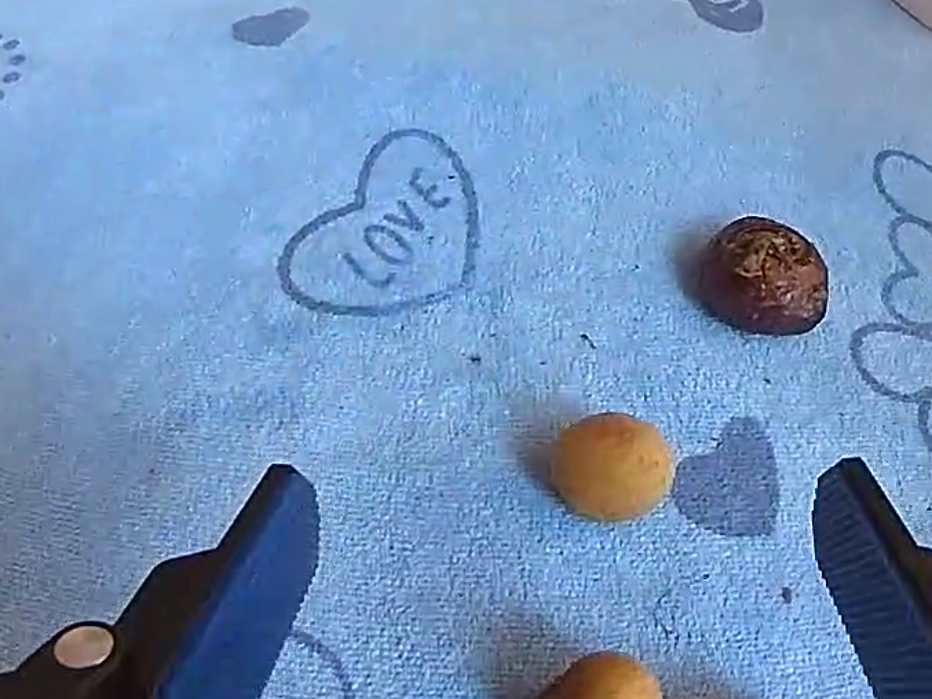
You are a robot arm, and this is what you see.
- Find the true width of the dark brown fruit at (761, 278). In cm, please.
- about 3.9 centimeters
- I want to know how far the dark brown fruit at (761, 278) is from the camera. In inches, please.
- about 9.6 inches
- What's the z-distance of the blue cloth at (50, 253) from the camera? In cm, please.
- about 22.3 centimeters
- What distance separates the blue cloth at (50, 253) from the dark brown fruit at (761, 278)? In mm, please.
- about 215 millimeters
